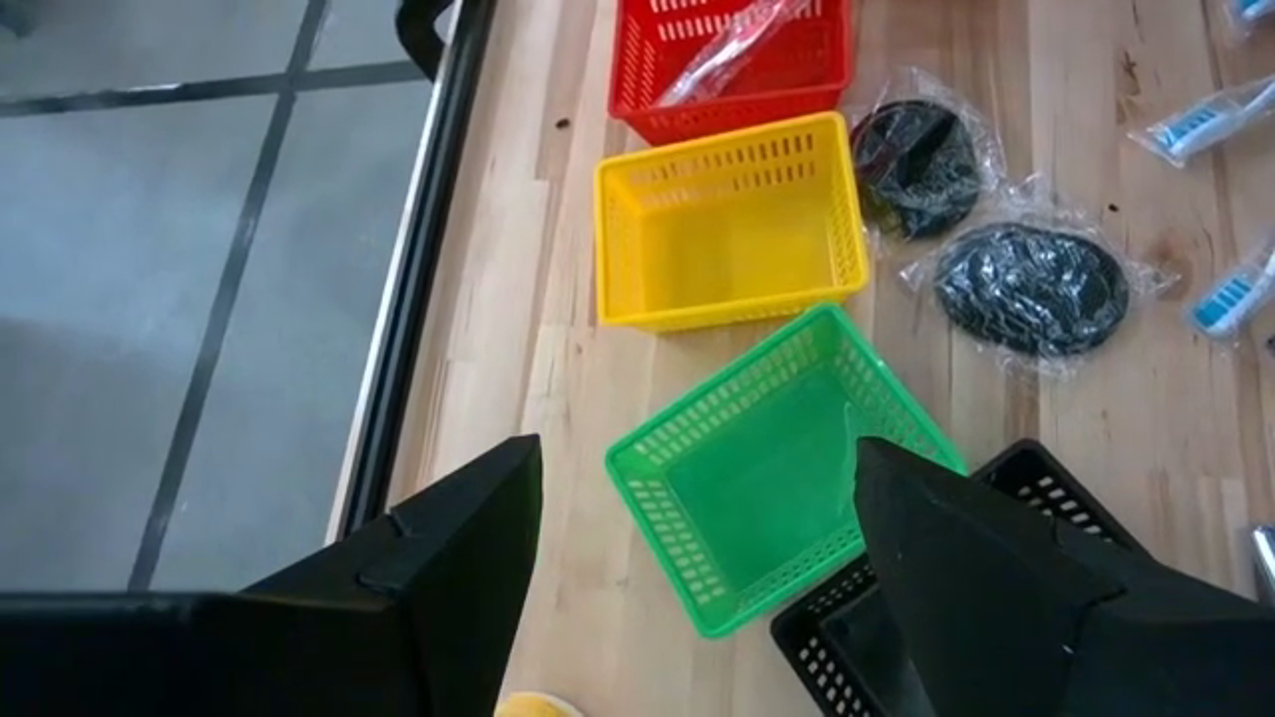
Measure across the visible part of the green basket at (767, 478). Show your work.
Real size ≈ 15.2 cm
Edge pixels: (653, 555), (903, 384)
Size in pixels = √((903 - 653)² + (555 - 384)²) = 303 px
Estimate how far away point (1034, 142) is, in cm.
38.9
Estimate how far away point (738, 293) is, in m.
0.415
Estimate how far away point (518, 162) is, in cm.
49.9
